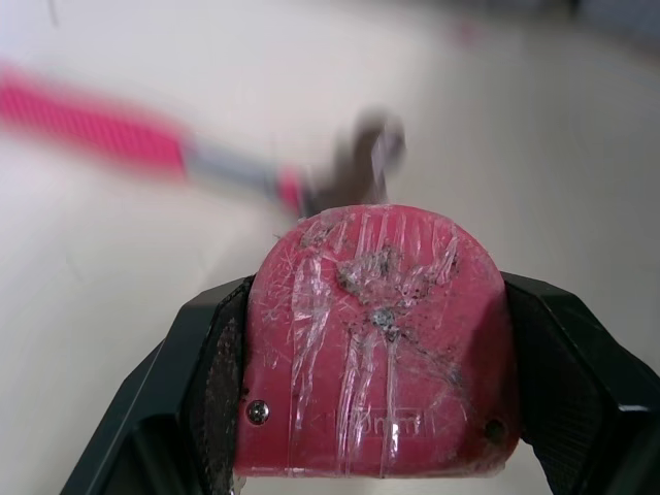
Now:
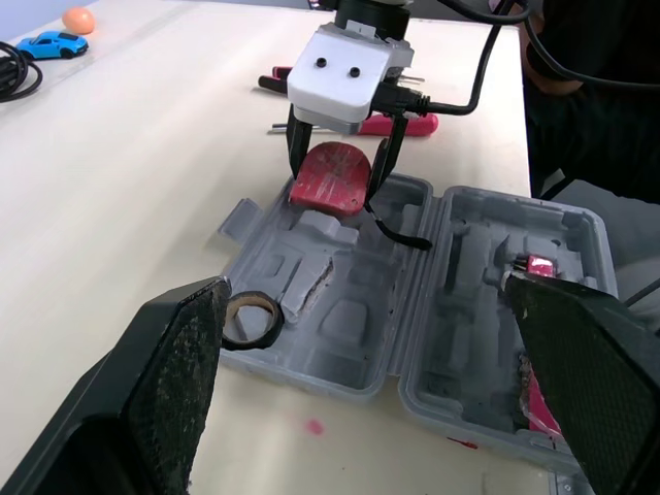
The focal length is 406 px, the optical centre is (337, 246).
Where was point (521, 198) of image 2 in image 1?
out of view
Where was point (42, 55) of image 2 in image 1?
out of view
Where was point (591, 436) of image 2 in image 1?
on the gripper
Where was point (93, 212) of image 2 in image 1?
out of view
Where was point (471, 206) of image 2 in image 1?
out of view
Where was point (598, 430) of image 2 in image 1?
on the gripper
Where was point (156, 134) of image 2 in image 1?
out of view
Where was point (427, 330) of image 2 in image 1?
out of view
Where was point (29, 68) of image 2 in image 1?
out of view
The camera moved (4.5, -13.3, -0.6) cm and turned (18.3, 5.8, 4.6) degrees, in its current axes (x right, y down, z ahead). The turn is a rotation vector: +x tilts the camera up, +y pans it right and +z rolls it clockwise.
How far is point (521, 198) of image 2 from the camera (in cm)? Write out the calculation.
In image 1: out of view, so can't triangulate
Depth ~ 31.8 cm
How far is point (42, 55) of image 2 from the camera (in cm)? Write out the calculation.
In image 1: out of view, so can't triangulate
Depth ~ 55.1 cm
